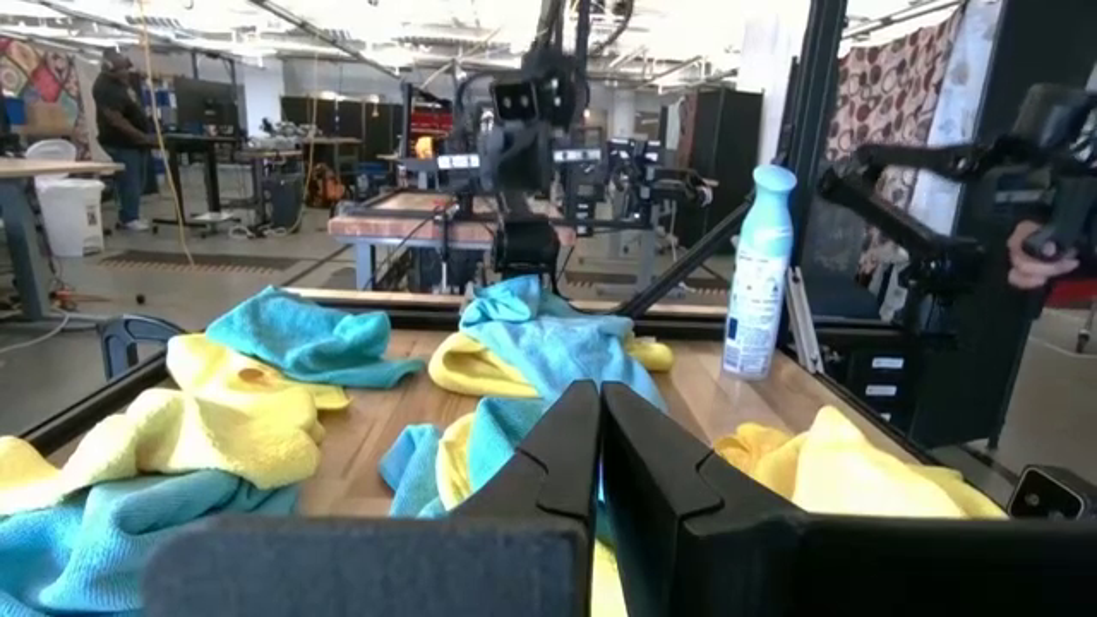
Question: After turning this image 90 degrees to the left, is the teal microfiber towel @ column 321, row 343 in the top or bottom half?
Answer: Bottom.

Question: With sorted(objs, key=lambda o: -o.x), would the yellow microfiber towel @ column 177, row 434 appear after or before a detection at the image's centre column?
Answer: After.

